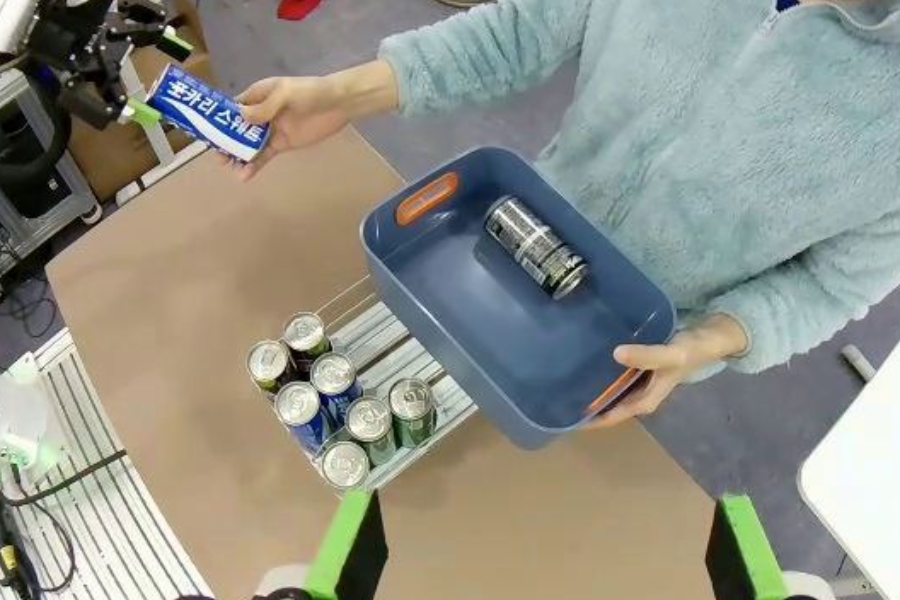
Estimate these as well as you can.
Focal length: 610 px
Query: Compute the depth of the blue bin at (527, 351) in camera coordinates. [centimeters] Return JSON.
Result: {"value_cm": 62.1}
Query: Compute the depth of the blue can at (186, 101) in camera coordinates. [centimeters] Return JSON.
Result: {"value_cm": 48.8}
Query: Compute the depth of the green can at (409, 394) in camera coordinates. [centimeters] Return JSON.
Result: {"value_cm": 67.3}
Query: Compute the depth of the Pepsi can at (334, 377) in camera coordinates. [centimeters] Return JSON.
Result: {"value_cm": 66.6}
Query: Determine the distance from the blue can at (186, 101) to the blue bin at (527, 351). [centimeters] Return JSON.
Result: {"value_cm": 42.5}
